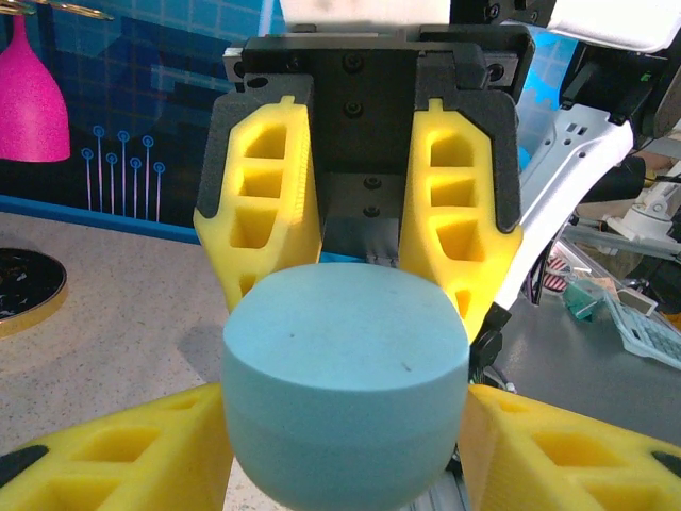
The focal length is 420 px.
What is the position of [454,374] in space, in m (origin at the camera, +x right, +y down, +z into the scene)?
(0.016, 0.016, 0.056)

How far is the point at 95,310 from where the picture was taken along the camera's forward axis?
47.3 cm

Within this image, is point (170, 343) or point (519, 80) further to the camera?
point (170, 343)

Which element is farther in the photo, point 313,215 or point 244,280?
point 313,215

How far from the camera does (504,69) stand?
0.410 feet

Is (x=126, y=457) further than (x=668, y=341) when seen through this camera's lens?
No

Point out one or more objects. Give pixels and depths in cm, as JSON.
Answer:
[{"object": "case", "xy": [346, 384], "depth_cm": 4.9}]

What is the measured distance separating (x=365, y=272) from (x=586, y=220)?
1.351 m

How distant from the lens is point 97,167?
65.7cm

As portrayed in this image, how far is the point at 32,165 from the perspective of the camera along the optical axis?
652 millimetres

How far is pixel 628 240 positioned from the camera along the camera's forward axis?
1113 mm

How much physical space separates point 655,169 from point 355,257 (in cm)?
72.3

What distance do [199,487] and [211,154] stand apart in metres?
0.074

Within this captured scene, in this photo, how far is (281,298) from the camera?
2.82 inches

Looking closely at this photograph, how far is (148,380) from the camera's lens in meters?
0.405

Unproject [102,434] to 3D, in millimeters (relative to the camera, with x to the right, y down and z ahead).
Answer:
(-39, 30, 68)

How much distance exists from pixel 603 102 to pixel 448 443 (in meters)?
0.408

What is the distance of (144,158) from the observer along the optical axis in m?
0.652
